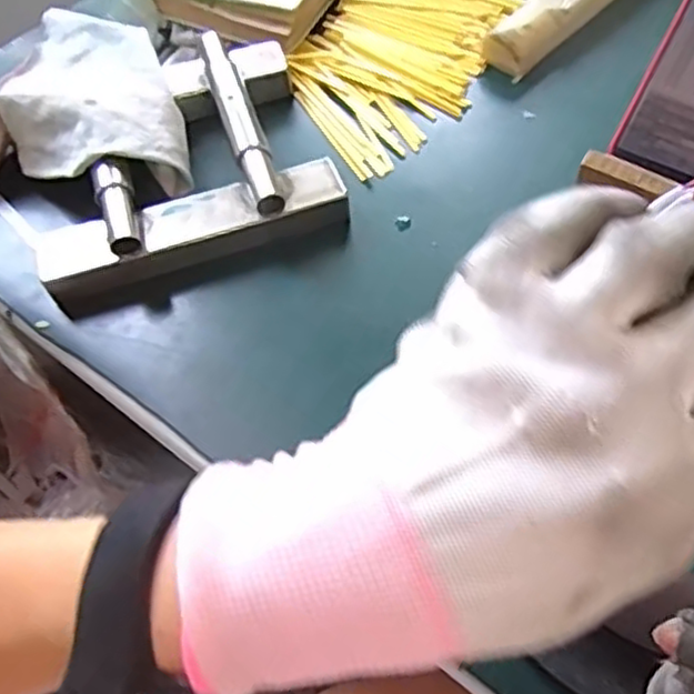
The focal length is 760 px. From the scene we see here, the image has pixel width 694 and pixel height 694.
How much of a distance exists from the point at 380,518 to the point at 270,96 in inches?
17.97

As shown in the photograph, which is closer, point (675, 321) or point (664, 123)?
point (675, 321)

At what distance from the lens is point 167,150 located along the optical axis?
0.500 metres

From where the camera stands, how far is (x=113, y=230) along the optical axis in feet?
1.502

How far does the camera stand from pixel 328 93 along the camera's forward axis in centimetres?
57.0

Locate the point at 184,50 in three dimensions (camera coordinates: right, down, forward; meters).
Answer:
(-0.129, -0.237, 0.606)

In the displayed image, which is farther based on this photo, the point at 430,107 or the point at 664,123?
the point at 430,107

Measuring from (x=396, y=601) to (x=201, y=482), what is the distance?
61 millimetres

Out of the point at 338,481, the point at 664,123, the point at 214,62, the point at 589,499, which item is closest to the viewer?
the point at 589,499

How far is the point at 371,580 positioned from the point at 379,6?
0.554 metres

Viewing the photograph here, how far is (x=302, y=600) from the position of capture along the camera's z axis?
0.173 meters

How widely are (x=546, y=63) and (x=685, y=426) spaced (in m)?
0.478

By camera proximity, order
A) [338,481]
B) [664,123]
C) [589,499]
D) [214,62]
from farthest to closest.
[214,62]
[664,123]
[338,481]
[589,499]

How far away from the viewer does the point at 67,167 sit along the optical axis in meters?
0.496

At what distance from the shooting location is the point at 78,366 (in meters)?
0.467

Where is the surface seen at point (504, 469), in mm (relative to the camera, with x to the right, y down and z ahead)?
(35, 27, 168)

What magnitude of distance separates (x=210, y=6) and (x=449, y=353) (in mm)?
507

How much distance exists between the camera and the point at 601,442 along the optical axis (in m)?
0.163

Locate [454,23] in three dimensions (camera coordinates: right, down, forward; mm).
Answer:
(87, -260, 601)

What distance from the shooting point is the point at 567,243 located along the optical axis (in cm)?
17.7

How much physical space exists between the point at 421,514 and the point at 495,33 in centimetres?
48.8

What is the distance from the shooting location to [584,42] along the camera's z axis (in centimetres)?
58.5

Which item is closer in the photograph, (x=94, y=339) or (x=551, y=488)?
(x=551, y=488)
